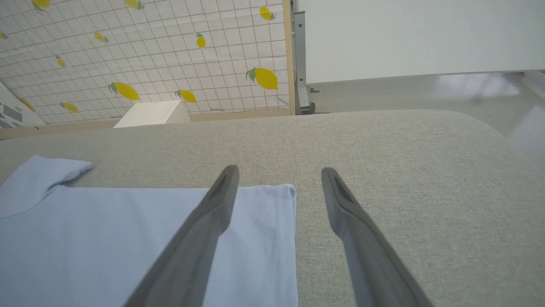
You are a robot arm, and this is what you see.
* **farthest of pixel column 442, row 152 and pixel column 137, row 137:** Pixel column 137, row 137
* **point-to-point distance pixel column 450, row 124–pixel column 442, row 152:** 78 mm
* **distance camera to pixel column 150, row 91:** 882 mm
* **distance between pixel column 90, row 258 and pixel column 150, row 91:** 849 mm
* **pixel column 450, row 124 depth:** 305 mm
* **viewer distance to pixel column 46, row 130:** 1083 mm
